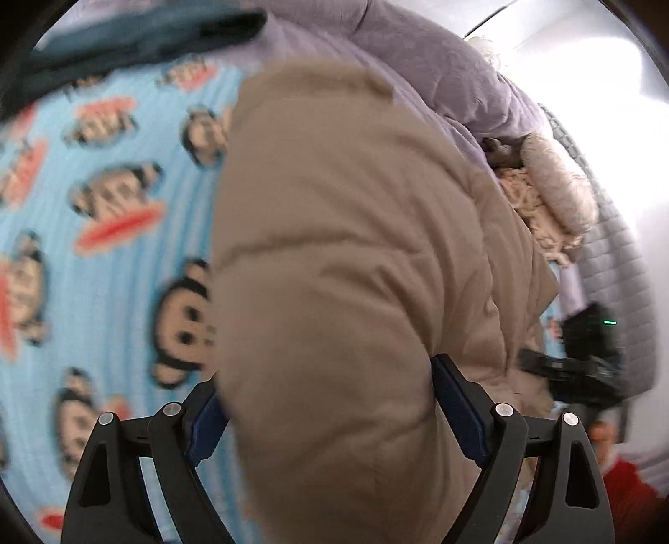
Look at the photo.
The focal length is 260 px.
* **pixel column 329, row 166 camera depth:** 3.9 inches
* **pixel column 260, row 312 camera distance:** 3.2 inches
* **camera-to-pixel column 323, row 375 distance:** 3.0 inches
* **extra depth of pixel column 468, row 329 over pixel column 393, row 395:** 1.4 inches
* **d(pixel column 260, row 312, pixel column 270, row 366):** 0.7 inches
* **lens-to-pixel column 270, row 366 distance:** 3.1 inches
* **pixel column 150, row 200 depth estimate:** 5.3 inches
